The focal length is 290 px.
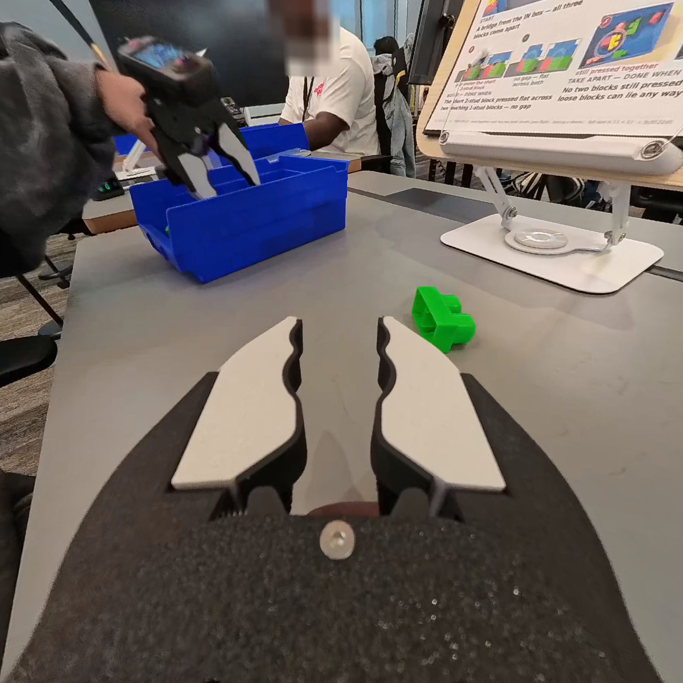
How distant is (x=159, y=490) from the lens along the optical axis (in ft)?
0.20

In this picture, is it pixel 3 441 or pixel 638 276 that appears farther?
pixel 3 441

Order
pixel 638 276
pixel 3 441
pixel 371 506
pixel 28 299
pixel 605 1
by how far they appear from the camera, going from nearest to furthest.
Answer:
pixel 371 506 → pixel 605 1 → pixel 638 276 → pixel 3 441 → pixel 28 299

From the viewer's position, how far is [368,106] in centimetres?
122.4

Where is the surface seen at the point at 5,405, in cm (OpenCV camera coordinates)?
(-147.1, 28.1, 125.3)

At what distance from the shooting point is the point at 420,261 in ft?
1.29

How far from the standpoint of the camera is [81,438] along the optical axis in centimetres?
21.8

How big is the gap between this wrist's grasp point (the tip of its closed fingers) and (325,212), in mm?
378

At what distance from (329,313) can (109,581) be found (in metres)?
0.28

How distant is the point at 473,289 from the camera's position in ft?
1.08

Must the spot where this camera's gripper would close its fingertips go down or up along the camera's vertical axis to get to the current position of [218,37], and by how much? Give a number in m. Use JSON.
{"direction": "up", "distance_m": 3.074}

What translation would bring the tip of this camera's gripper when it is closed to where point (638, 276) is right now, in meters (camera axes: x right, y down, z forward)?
(0.331, -0.063, 0.176)

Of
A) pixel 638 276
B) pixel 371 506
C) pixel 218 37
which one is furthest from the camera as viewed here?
pixel 218 37

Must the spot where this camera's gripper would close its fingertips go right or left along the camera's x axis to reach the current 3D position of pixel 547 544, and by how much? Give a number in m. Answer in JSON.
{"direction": "right", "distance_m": 0.038}

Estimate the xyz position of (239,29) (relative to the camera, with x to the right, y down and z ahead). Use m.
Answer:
(-1.055, -3.227, 2.966)

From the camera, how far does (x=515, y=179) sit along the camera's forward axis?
1.92 metres

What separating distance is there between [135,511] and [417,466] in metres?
0.06

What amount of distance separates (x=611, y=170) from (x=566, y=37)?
0.14 meters

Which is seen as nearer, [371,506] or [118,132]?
[371,506]

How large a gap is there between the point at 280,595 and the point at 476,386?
0.234 ft

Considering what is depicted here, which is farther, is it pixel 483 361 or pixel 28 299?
pixel 28 299

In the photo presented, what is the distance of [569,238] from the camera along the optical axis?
389 millimetres

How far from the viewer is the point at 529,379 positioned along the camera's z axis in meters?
0.22

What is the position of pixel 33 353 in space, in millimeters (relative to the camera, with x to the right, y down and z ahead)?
(-356, 13, 331)

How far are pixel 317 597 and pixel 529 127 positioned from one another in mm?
387

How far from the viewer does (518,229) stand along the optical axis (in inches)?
16.70

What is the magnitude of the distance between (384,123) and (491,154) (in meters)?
1.30
